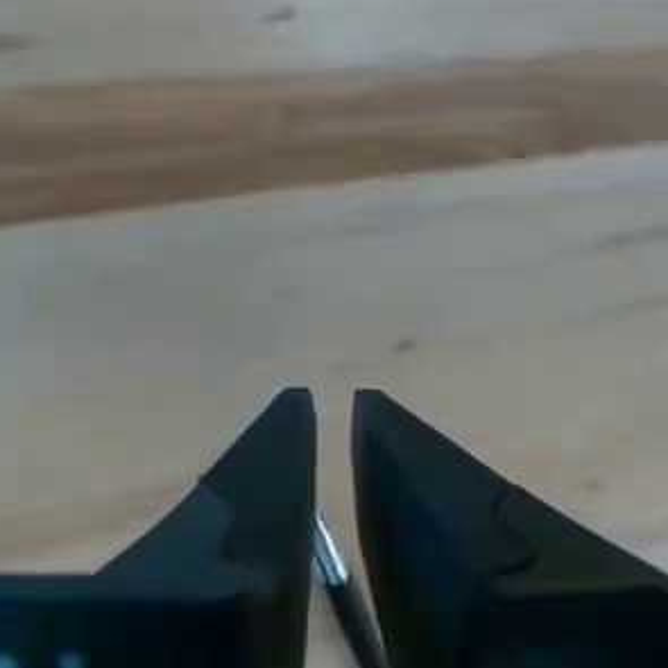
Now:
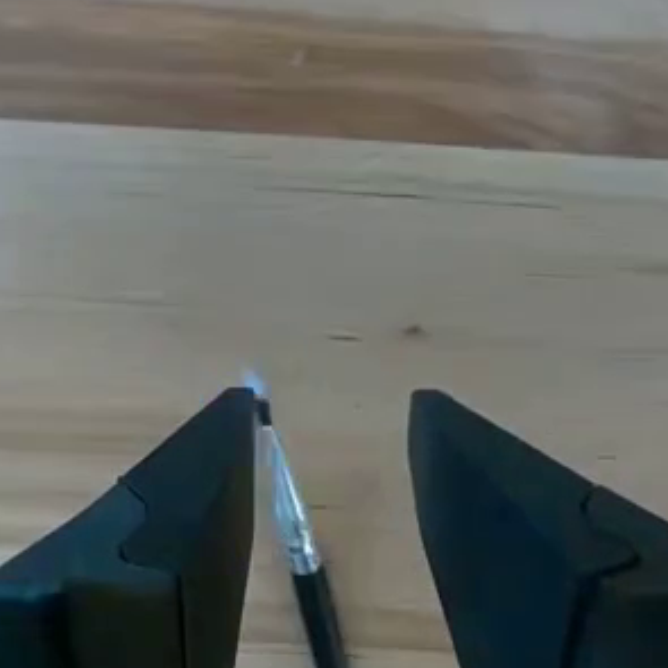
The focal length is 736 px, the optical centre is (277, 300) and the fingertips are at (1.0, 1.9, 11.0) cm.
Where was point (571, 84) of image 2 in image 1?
[513, 98]
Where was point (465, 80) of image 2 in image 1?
[423, 110]
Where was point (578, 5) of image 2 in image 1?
[513, 27]
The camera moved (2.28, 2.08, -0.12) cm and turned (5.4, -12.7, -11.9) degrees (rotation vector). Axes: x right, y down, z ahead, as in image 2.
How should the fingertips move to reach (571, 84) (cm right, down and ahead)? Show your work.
Same point in image 1: (513, 98)
Lens distortion: small
With the camera's turn undone = (513, 98) rotated by (-5.4, 12.7, 11.9) degrees = (737, 228)
Disparity in x = 737 - 571 = 166 px
Pixels from centre = 737 - 277 = 460 px
Depth = (focal length * move right - pixels from centre * move ahead) / disparity = (736 * 2.28 - 460 * (-0.12)) / 166 = (1678.08 - (-55.2)) / 166 = 1733.28 / 166 = 10.4 cm
Right of the camera = (x - centre x) * depth / focal length = (571 - 277) * 10.4 / 736 = 4.2 cm
Down from the camera = (y - centre y) * depth / focal length = (84 - 300) * 10.4 / 736 = -3.1 cm
From the fingertips = (right, down, depth) - fingertips = (4.2, -3.1, 10.4) - (1.0, 1.9, 11.0) = (3.2, -5.0, -0.6) cm
Is that point where the fingertips would close? no
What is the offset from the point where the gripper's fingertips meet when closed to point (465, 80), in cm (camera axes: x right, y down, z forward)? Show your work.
Same point in image 1: (423, 110)
Lens distortion: small
With the camera's turn undone = (423, 110) rotated by (-5.4, 12.7, 11.9) degrees = (630, 224)
Disparity in x = 630 - 465 = 165 px
Pixels from centre = 630 - 277 = 353 px
Depth = (focal length * move right - pixels from centre * move ahead) / disparity = (736 * 2.28 - 353 * (-0.12)) / 165 = (1678.08 - (-42.36)) / 165 = 1720.44 / 165 = 10.4 cm
Right of the camera = (x - centre x) * depth / focal length = (465 - 277) * 10.4 / 736 = 2.7 cm
Down from the camera = (y - centre y) * depth / focal length = (80 - 300) * 10.4 / 736 = -3.1 cm
From the fingertips = (right, down, depth) - fingertips = (2.7, -3.1, 10.4) - (1.0, 1.9, 11.0) = (1.7, -5.0, -0.6) cm
Is that point where the fingertips would close? no
